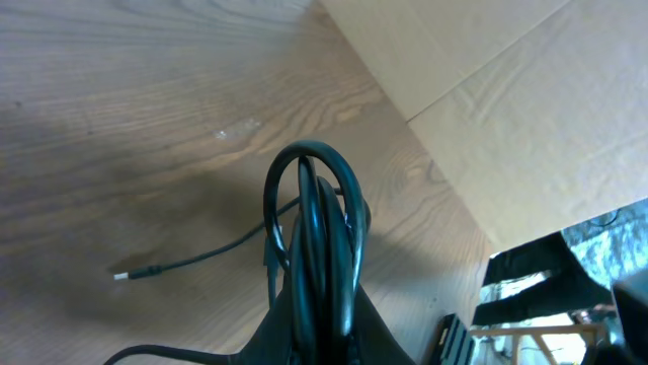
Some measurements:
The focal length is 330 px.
**What's the camera's distance to the surface at 414,265 (mm)? Tell me briefly.**
578 mm, roughly.

**What's the camera's distance to the surface at 254,25 (mm)? Answer in a sentence.**
It's about 616 mm away.

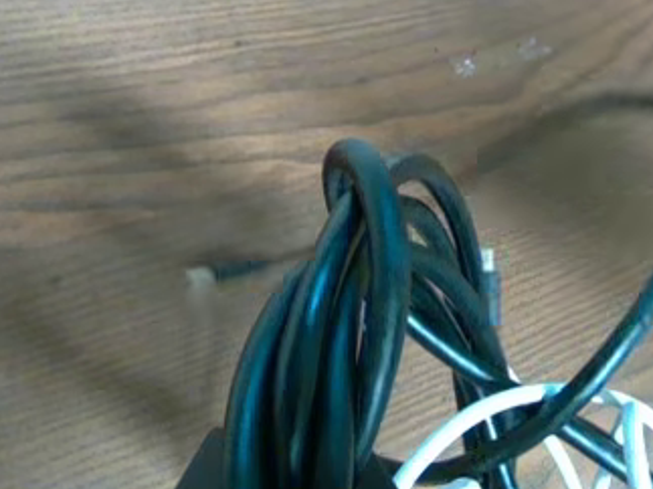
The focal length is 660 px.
**What's the camera's distance to the surface at 368,35 (mm)? Tell me briefly.**
396 mm, roughly.

**What's the camera's distance to the surface at 154,95 (mm)? Answer in a sentence.**
It's about 326 mm away.

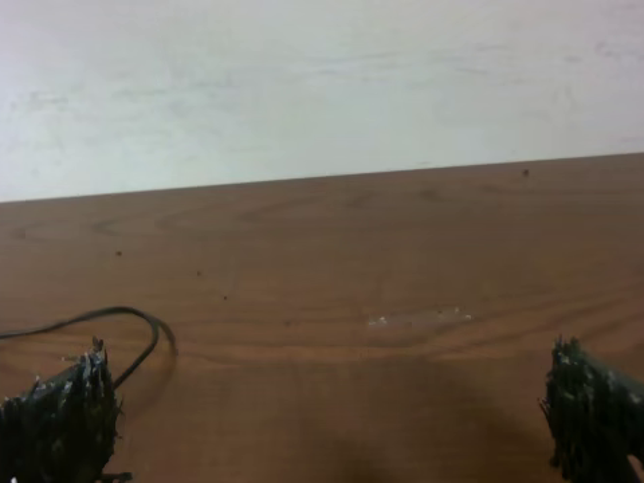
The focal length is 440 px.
**What's the camera's distance to the surface at 158,326 (mm)? Tell me briefly.**
377 mm, roughly.

**What's the camera's distance to the surface at 164,177 (mm)? Answer in a sentence.**
It's about 621 mm away.

